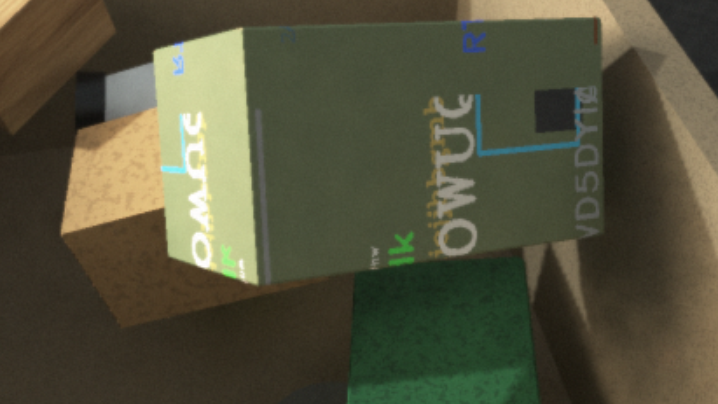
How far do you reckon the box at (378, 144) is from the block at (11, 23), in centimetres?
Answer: 18.0
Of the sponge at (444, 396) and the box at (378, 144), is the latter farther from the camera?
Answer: no
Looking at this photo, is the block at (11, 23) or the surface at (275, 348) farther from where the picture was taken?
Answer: surface at (275, 348)
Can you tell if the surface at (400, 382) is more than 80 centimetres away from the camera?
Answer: no
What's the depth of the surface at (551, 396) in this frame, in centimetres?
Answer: 42.3
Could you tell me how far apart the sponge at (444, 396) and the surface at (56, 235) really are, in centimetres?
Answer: 23.7
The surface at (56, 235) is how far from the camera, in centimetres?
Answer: 48.7
